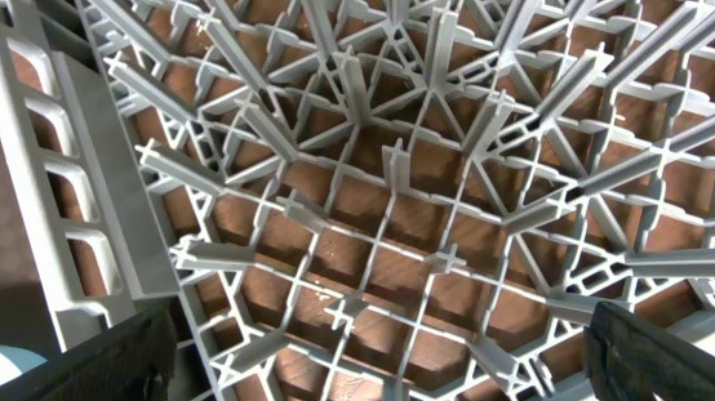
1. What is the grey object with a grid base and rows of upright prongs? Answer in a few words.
A dish rack
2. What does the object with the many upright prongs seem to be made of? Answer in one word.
Plastic
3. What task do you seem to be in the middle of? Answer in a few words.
Possibly loading or unloading a dish rack
4. What's nearer the camera in this picture, pixel [54, 392] or pixel [676, 139]?
Pixel [54, 392]
5. What's the camera depth reading for the grey rack near [352, 152] in millimeters?
282 millimeters
6. The grey rack near [352, 152] and pixel [679, 381]: distance in millimeters?
231 millimeters
